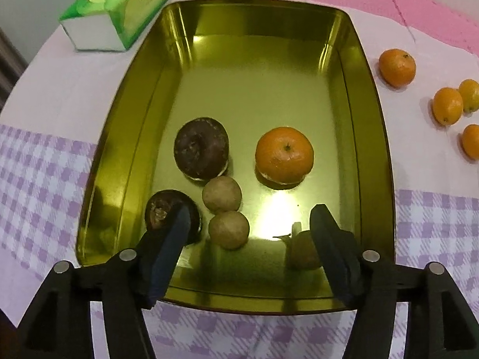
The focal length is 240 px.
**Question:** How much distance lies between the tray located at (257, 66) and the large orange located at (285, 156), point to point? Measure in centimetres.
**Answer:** 10.5 centimetres

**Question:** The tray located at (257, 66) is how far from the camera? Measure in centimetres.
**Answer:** 21.2 centimetres

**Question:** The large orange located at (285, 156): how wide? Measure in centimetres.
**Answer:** 3.7 centimetres

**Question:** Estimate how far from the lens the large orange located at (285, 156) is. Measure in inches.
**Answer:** 5.7 inches

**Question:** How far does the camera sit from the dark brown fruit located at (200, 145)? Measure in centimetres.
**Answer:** 14.9 centimetres

